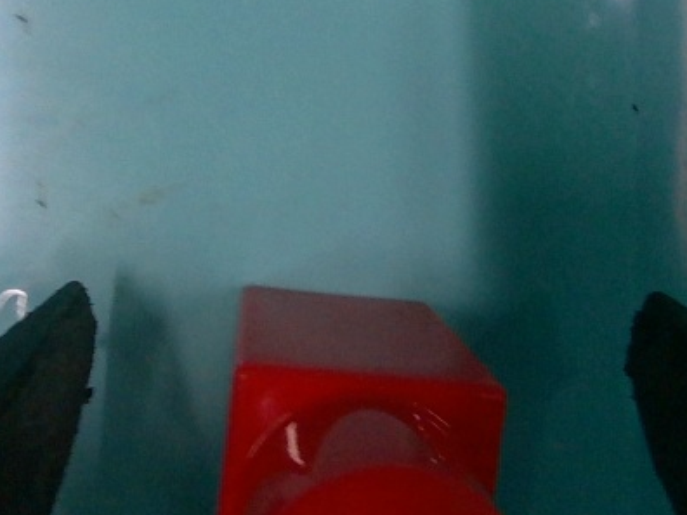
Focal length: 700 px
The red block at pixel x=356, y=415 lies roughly 2.5 cm from the fingertips.
